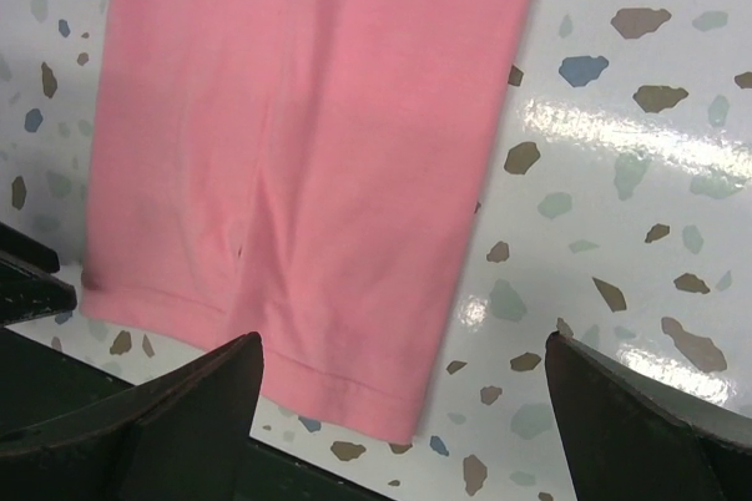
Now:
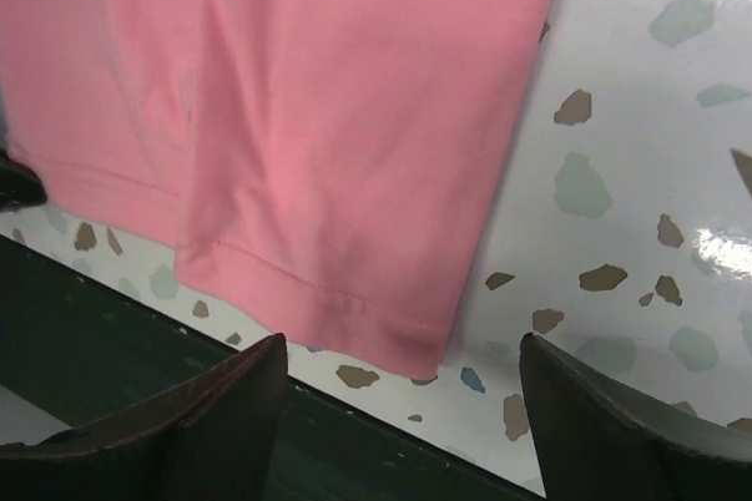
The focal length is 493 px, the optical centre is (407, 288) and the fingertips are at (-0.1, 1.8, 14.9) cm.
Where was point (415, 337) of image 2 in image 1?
[396, 409]
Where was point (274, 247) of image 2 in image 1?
[292, 345]
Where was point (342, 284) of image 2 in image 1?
[342, 372]
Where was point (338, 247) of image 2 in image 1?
[340, 344]
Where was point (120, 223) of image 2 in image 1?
[163, 330]
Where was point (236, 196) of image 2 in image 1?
[265, 308]
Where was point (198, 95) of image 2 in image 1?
[247, 239]
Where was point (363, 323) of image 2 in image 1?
[357, 400]
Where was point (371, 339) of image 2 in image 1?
[362, 413]
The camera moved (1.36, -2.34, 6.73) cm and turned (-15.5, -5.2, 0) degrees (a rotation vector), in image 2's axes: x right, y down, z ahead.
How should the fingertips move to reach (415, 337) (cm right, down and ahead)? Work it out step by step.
Same point in image 1: (396, 409)
Lens distortion: small
With the camera's turn undone = (396, 409) rotated by (15.5, 5.2, 0) degrees = (441, 273)
Disparity in y = 273 - 337 = -64 px
Pixels from centre = 273 - 288 = -15 px
Depth = (focal length × move down - pixels from centre × move ahead) / disparity = (493 × (-2.34) - (-15) × 6.73) / (-64) = (-1153.62 - (-100.95)) / (-64) = -1052.67 / (-64) = 16.4 cm
Right of the camera = (x - centre x) × depth / focal length = (415 - 407) × 16.4 / 493 = 0.3 cm
Down from the camera = (y - centre y) × depth / focal length = (337 - 288) × 16.4 / 493 = 1.6 cm
Offset = (right, down, depth) - fingertips = (0.3, 1.6, 16.4) - (-0.1, 1.8, 14.9) = (0.4, -0.2, 1.5) cm
Is that point where the fingertips would close? maybe
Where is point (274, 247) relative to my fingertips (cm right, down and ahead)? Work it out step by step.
Same point in image 1: (292, 345)
Lens distortion: small
With the camera's turn undone = (292, 345) rotated by (15.5, 5.2, 0) degrees = (338, 211)
Disparity in x = 338 - 274 = 64 px
Pixels from centre = 338 - 407 = -69 px
Depth = (focal length × move right - pixels from centre × move ahead) / disparity = (493 × 1.36 - (-69) × 6.73) / 64 = (670.48 - (-464.37)) / 64 = 1134.85 / 64 = 17.7 cm
Right of the camera = (x - centre x) × depth / focal length = (274 - 407) × 17.7 / 493 = -4.8 cm
Down from the camera = (y - centre y) × depth / focal length = (247 - 288) × 17.7 / 493 = -1.5 cm
Offset = (right, down, depth) - fingertips = (-4.8, -1.5, 17.7) - (-0.1, 1.8, 14.9) = (-4.7, -3.3, 2.8) cm
Is that point where the fingertips would close? no
